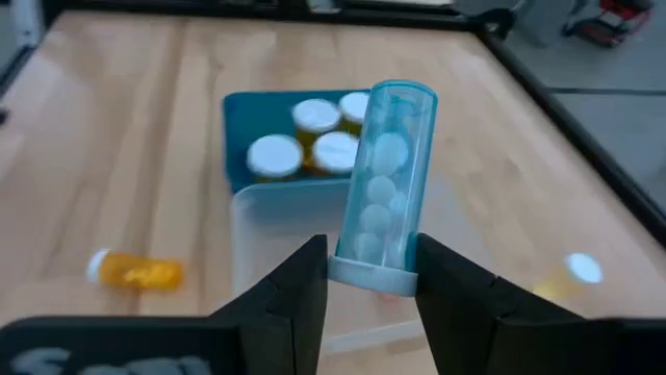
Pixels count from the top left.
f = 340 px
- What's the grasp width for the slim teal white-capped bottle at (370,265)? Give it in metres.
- 0.022 metres
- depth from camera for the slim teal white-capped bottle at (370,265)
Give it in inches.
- 3.5 inches
